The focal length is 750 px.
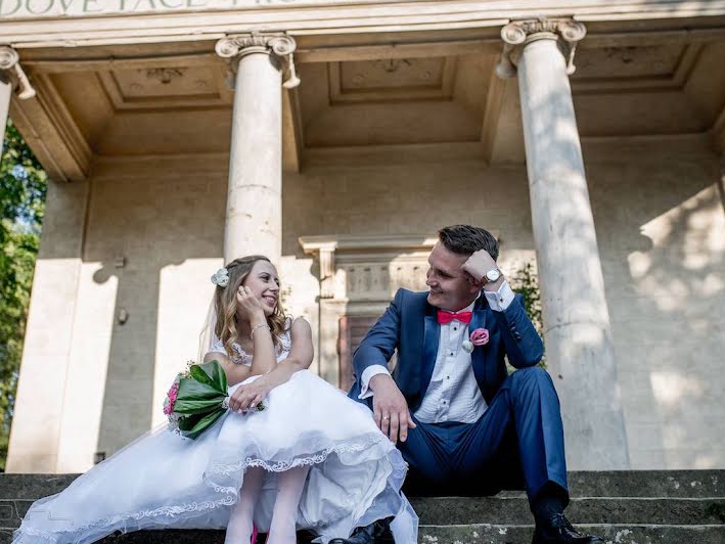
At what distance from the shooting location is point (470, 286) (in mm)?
3654

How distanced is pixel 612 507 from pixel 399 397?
1.50m

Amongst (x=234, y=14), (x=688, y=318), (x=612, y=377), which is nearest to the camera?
(x=612, y=377)

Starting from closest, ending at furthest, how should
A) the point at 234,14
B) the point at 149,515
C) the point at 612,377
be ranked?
the point at 149,515 < the point at 612,377 < the point at 234,14

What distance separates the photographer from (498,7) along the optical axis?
29.6ft

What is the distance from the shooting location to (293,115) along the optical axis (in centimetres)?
1107

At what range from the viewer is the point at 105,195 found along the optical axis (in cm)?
1230

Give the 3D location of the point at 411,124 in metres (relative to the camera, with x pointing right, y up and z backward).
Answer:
(0.80, 2.42, -12.37)

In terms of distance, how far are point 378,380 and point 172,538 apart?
3.73ft

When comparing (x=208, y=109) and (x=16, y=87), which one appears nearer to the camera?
(x=16, y=87)

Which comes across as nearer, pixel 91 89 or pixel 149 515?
pixel 149 515

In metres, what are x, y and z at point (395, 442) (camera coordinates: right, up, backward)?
(0.14, -0.73, -3.22)

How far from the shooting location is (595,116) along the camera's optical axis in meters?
12.2

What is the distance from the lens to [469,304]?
3.77 meters

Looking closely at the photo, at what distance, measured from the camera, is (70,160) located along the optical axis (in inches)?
468

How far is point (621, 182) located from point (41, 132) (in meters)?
8.93

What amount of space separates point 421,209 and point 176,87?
4336 mm

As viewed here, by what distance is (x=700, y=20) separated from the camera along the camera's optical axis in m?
8.99

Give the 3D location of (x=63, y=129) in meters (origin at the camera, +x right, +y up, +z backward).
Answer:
(-4.51, 2.15, -11.30)

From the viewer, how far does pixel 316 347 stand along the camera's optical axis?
11.4m

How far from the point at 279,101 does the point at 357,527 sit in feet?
21.6

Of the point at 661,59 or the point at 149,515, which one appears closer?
the point at 149,515

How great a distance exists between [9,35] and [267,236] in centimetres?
432
